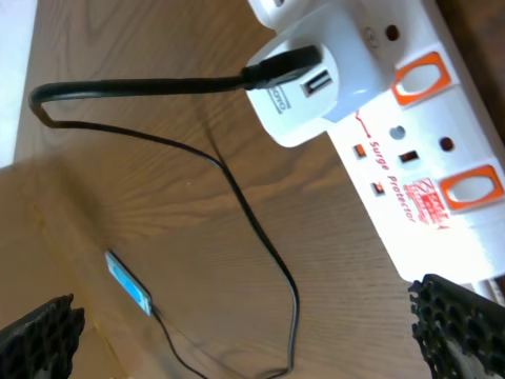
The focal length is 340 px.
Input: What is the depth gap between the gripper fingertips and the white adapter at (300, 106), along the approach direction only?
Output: 8.3 centimeters
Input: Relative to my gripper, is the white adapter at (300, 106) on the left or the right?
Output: right
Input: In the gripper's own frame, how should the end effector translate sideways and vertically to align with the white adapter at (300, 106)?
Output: 3.0 centimeters to the right, 4.1 centimeters up
